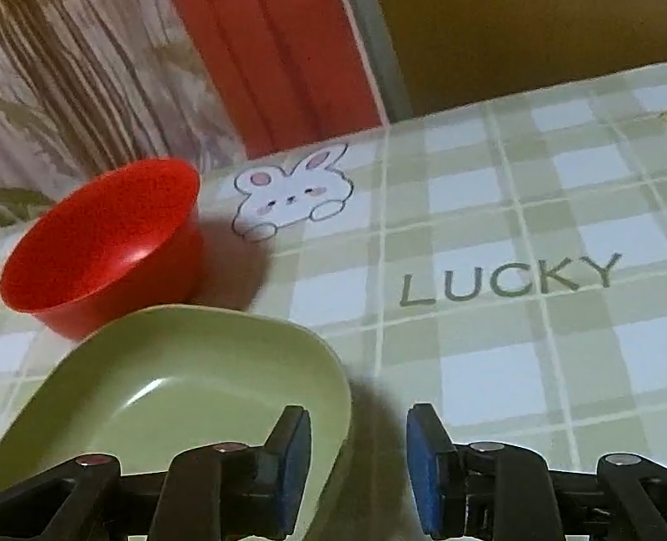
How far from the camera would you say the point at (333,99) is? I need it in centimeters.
The point at (333,99) is at a depth of 41.8 cm.
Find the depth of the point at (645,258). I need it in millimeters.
The range from the camera to the point at (645,258) is 233 mm.
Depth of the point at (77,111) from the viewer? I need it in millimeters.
The distance between the lens and the point at (77,111) is 444 mm.
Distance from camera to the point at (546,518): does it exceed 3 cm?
Yes
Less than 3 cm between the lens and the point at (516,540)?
No
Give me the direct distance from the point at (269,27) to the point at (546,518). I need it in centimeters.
The Euclidean distance from the point at (269,27) to the point at (546,518) measures 37.2 cm.
